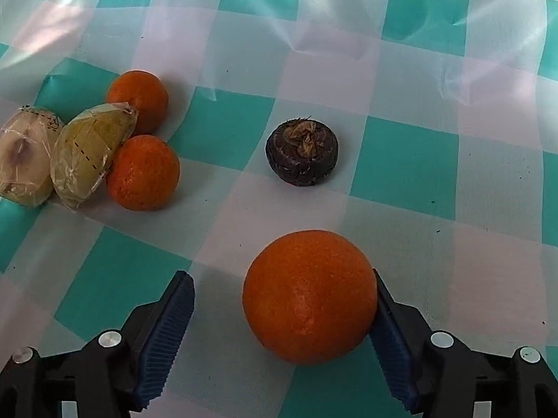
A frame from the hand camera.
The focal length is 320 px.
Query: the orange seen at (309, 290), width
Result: 0.039 metres
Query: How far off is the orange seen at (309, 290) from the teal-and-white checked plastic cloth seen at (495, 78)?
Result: 0.178 metres
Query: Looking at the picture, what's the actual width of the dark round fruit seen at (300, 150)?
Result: 0.035 metres
